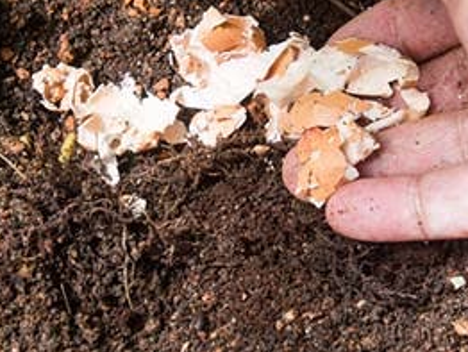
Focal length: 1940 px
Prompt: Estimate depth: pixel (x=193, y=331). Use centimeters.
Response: approx. 54.0 centimeters

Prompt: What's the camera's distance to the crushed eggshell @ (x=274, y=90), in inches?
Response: approx. 22.2 inches

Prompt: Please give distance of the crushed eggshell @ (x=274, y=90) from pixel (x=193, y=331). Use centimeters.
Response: approx. 7.5 centimeters

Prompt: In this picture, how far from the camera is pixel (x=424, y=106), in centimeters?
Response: approx. 57.1 centimeters

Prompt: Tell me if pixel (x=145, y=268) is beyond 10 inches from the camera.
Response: yep

